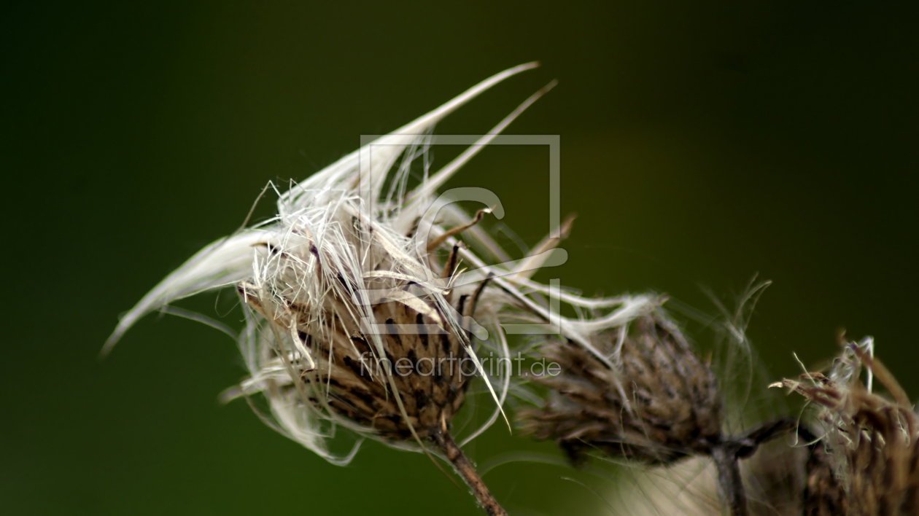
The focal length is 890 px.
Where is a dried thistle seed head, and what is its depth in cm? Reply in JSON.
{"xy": [357, 358], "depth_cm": 6.7}
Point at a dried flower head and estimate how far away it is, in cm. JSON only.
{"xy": [378, 299], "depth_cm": 6.7}
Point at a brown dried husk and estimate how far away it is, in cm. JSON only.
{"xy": [629, 396], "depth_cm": 7.0}
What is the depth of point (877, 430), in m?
0.055
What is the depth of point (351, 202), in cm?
7.2
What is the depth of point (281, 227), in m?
0.072
